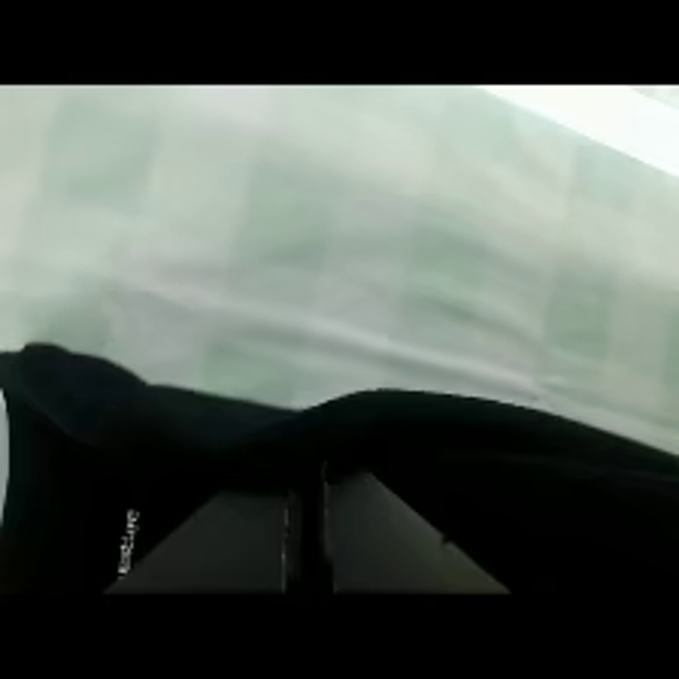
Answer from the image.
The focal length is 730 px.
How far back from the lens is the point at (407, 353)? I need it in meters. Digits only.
0.315

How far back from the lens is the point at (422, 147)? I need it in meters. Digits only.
0.320

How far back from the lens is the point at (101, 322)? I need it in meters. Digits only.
0.272

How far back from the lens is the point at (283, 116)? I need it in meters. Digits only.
0.299

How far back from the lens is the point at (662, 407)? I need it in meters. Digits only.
0.365

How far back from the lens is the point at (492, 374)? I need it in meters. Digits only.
0.330

